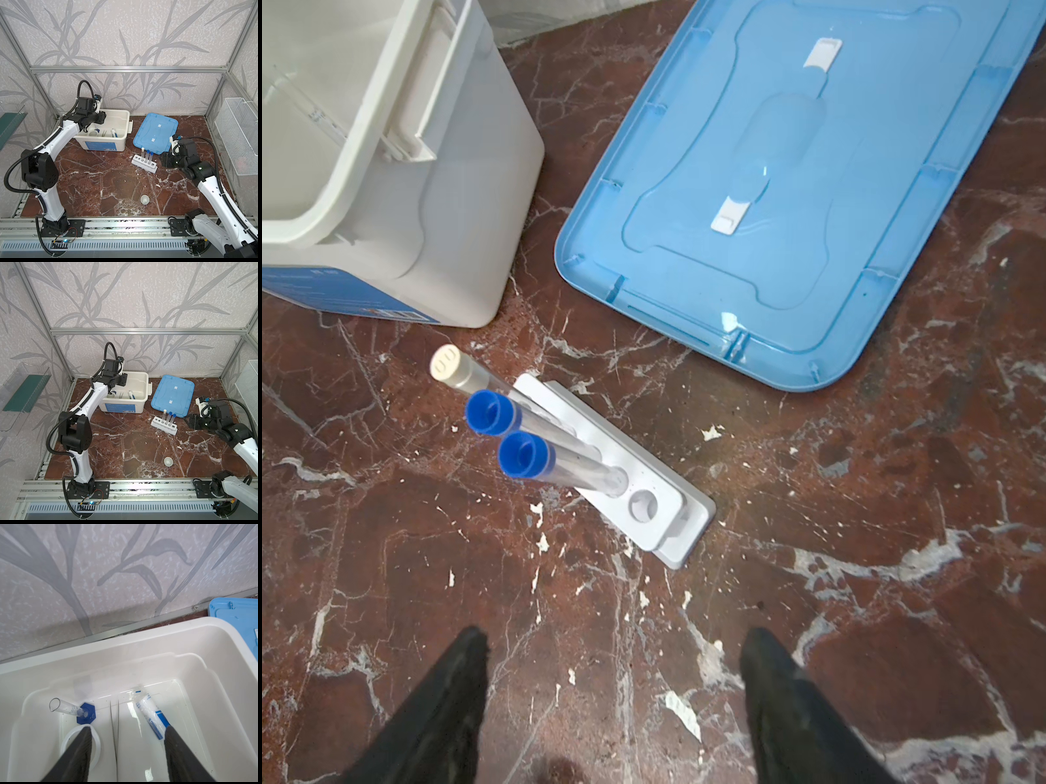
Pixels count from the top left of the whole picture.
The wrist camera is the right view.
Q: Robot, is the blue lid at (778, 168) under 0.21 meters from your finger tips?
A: Nope
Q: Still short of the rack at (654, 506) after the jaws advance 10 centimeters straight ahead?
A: Yep
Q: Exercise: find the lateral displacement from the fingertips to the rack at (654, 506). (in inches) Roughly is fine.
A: Right 1 inch
